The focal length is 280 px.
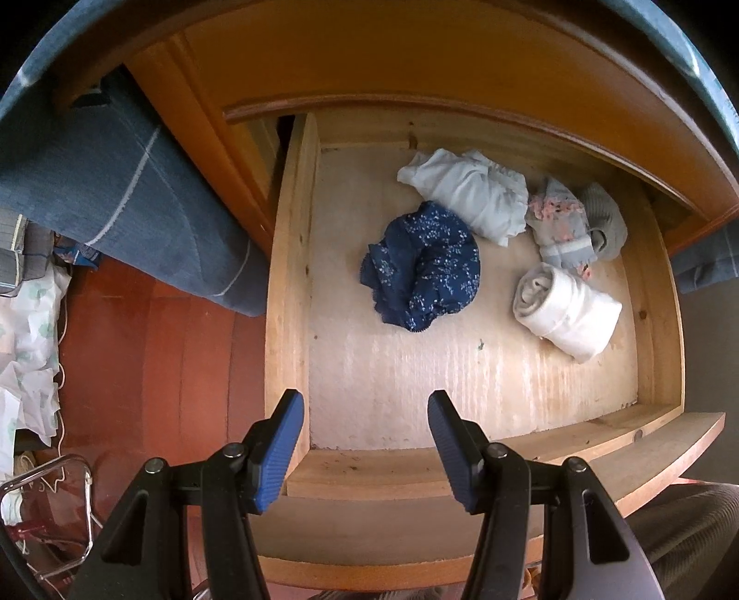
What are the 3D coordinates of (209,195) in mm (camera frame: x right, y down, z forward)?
(-92, -72, 140)

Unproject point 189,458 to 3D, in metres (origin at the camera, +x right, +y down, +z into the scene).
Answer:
(-0.325, 0.262, 0.407)

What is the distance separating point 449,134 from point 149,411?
648 millimetres

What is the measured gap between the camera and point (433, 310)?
18.8cm

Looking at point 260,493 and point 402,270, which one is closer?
point 260,493

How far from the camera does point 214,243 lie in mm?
157

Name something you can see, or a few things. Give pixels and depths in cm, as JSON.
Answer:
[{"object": "cream roll", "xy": [566, 312], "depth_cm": 16.3}, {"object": "open wooden drawer", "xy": [295, 286], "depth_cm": 16.4}, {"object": "reddish floor", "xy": [152, 351], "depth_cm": 44.7}]

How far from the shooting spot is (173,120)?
0.266 feet

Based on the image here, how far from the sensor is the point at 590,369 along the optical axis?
19.5 centimetres

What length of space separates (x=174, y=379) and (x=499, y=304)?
528mm

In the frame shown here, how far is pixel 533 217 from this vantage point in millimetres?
196

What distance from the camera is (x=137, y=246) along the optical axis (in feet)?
0.334

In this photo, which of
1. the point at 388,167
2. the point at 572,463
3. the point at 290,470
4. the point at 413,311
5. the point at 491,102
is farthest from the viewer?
the point at 388,167

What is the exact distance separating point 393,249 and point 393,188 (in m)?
0.072

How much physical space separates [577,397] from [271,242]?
291mm

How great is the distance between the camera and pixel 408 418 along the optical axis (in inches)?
7.57

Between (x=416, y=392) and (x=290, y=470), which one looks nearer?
(x=290, y=470)

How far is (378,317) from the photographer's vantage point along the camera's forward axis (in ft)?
0.675
